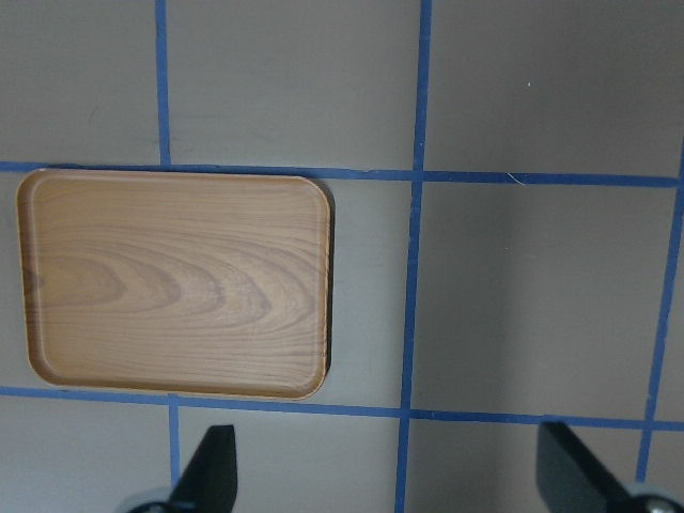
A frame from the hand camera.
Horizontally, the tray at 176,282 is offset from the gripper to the left.
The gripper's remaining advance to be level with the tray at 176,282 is 335 millimetres.
